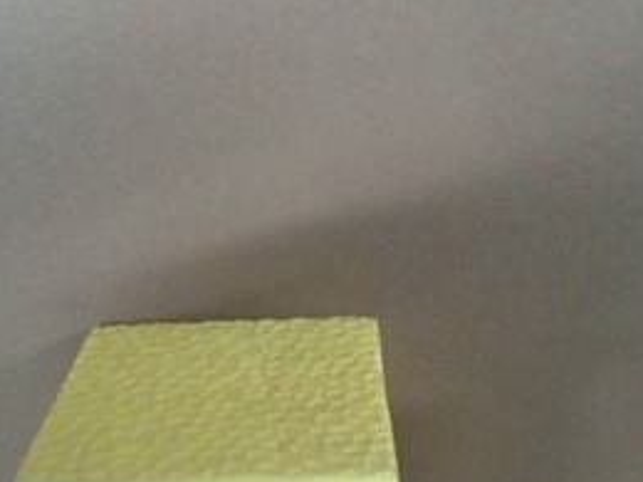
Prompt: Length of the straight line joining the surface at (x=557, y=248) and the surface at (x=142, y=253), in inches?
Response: 3.3 in

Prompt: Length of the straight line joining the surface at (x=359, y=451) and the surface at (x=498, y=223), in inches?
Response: 2.4 in

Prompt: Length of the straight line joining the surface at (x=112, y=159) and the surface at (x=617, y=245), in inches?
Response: 4.0 in

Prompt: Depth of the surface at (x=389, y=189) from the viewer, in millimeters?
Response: About 190 mm from the camera.

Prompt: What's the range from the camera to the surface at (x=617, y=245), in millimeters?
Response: Close to 194 mm.

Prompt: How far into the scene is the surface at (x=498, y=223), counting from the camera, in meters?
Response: Around 0.192 m.

